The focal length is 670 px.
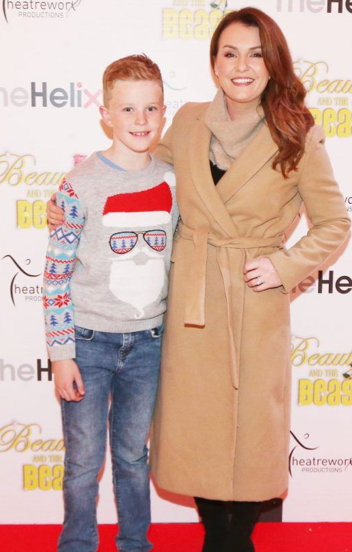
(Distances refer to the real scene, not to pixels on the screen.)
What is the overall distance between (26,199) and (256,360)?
1076 mm

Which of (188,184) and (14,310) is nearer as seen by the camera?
(188,184)

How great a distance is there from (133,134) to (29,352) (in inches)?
41.5

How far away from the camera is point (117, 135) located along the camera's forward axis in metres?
1.96

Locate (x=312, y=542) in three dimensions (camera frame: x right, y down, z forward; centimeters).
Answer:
(52, 101, 252)

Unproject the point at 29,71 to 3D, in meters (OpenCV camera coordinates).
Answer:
(-0.53, -0.73, 2.42)

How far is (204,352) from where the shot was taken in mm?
2029

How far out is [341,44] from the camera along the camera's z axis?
2.42 m

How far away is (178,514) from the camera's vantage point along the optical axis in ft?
8.77

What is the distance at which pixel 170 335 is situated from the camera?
2.07 metres

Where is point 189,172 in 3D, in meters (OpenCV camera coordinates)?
(0.04, -0.31, 2.02)

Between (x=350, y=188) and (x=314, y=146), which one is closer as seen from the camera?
(x=314, y=146)

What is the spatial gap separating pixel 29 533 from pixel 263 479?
41.5 inches

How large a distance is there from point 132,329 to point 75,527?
64 cm

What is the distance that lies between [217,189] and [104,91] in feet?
1.45

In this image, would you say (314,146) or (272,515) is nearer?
(314,146)

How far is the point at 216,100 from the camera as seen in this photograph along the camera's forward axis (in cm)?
205

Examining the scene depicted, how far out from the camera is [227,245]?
2.01m

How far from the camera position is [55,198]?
1.97 m

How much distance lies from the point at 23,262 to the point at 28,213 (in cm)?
18

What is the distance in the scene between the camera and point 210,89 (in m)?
2.46
